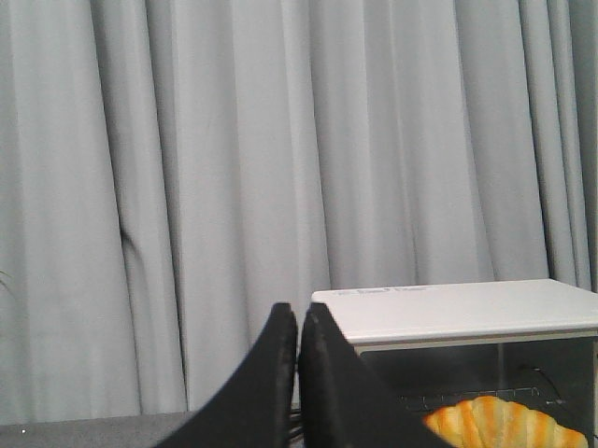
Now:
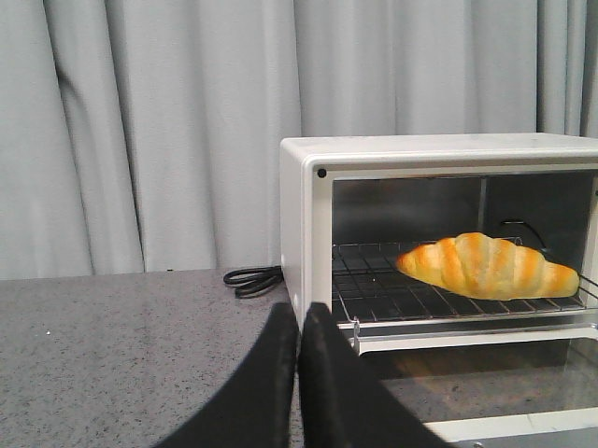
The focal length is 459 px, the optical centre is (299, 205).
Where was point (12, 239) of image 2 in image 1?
[71, 380]
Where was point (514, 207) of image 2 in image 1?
[530, 353]
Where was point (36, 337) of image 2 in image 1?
out of view
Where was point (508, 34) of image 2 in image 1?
[511, 181]
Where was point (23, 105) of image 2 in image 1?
[91, 261]
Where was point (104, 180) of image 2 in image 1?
[155, 324]
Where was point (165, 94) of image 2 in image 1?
[211, 247]
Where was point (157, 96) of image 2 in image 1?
[203, 249]
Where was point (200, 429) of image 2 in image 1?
on the gripper
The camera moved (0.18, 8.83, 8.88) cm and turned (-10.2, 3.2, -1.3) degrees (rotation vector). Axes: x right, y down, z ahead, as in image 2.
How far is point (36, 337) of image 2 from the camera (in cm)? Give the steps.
In image 1: out of view, so can't triangulate
Depth by eye: about 50.8 cm
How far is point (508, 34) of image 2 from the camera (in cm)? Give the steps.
In image 1: (511, 181)
Lens distortion: small
Without the rotation = (511, 181) rotated by (10.2, -3.2, 1.3) degrees = (487, 104)
Shift in y = 104 - 34 = 70 px
Pixels from centre = 104 - 205 = -101 px
Depth = (focal length * move down - pixels from centre * move ahead) / shift = (459 * 8.83 - (-101) * 8.88) / 70 = (4052.97 - (-896.88)) / 70 = 4949.85 / 70 = 70.7 cm
